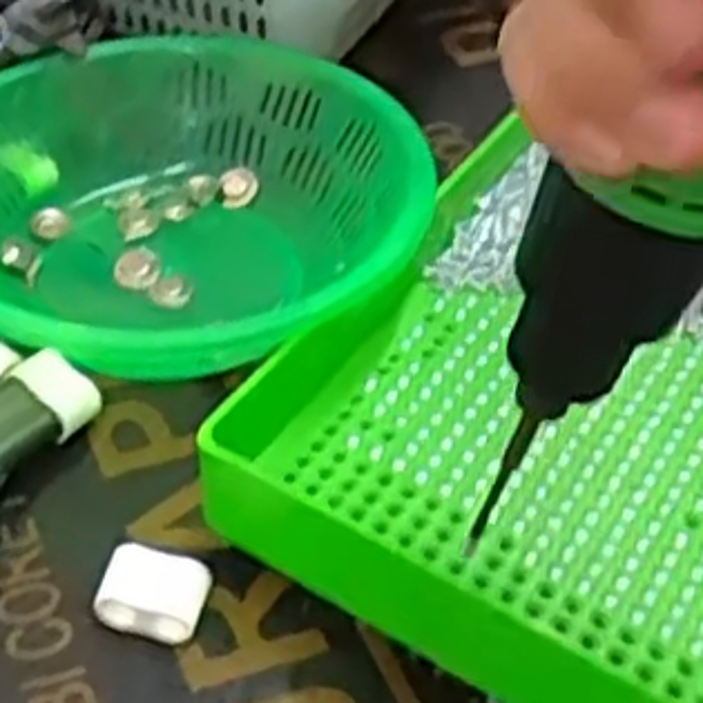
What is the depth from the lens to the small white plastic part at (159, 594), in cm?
34.1
